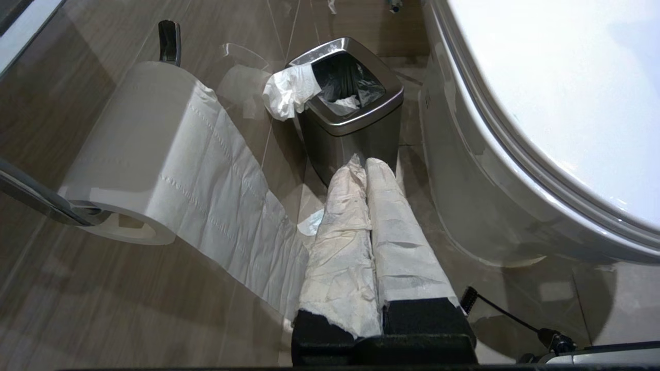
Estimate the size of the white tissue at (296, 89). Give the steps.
Actual span ≈ 10.4 cm
Endpoints: (264, 103), (316, 82)
Apparent span = √((316 − 264)² + (103 − 82)²) = 56 px
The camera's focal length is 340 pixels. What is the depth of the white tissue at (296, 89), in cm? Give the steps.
Depth = focal length × actual span / apparent span = 340 × 10.4 / 56 = 63.1 cm
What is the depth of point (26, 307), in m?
0.202
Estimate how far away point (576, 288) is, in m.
0.653
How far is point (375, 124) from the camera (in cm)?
62.1
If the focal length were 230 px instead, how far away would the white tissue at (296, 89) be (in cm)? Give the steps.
Depth = focal length × actual span / apparent span = 230 × 10.4 / 56 = 42.7 cm
